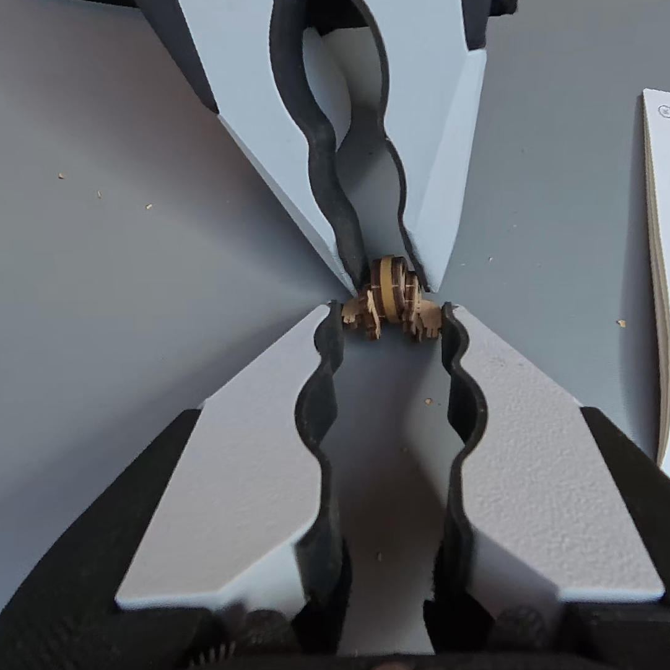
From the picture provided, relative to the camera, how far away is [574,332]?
0.156m

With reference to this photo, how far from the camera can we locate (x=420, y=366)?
0.506 ft

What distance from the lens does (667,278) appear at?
0.494 feet

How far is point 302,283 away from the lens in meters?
0.165

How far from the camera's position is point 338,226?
14.0 centimetres

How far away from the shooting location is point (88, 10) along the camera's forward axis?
8.09 inches

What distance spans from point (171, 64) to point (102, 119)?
0.033 m

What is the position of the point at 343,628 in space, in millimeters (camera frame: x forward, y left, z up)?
(131, -4, -79)

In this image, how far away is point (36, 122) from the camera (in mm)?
189

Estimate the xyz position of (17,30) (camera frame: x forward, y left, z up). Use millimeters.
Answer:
(203, 112, 110)

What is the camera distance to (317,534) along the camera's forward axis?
0.072m

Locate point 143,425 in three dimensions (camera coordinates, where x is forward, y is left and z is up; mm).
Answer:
(152, 53, -27)

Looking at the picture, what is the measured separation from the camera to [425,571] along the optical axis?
13.4 cm
